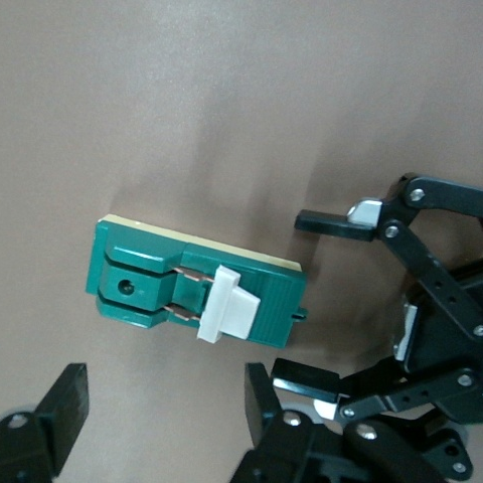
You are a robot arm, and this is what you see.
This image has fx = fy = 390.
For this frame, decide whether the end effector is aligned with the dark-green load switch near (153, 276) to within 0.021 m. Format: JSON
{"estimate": false}
